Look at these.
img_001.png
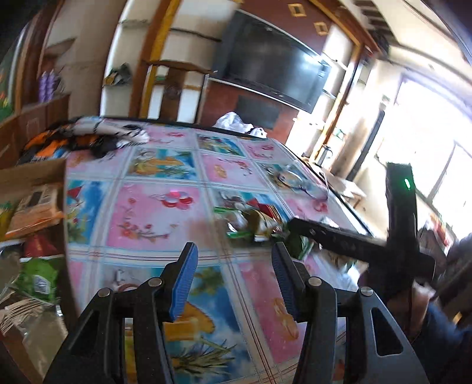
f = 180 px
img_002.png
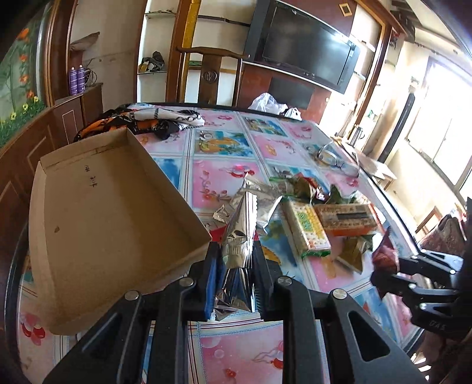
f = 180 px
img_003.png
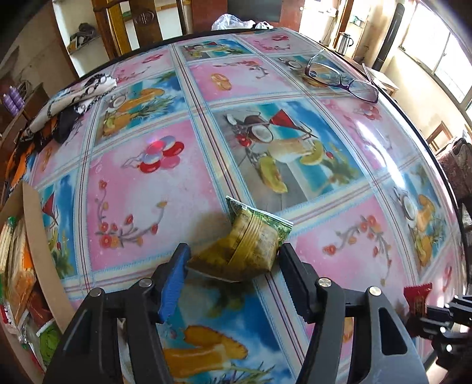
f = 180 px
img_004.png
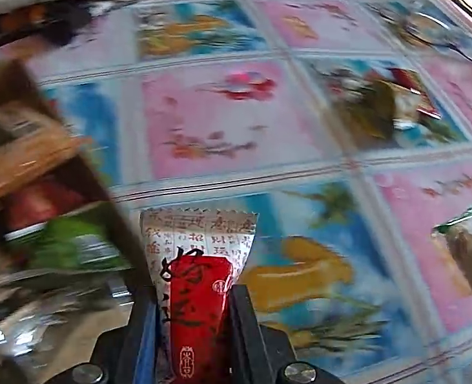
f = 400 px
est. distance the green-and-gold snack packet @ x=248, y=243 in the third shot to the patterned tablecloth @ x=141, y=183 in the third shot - 10.7 centimetres
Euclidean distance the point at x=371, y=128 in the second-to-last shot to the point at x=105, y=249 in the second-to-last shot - 33.9 centimetres
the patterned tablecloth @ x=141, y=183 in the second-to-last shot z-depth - 14.4 centimetres
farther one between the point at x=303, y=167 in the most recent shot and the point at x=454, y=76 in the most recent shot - The point at x=454, y=76 in the most recent shot
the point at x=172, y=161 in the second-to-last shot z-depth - 15.3 centimetres
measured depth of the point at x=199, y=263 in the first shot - 18.6 centimetres
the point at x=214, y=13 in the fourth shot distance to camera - 41.4 centimetres
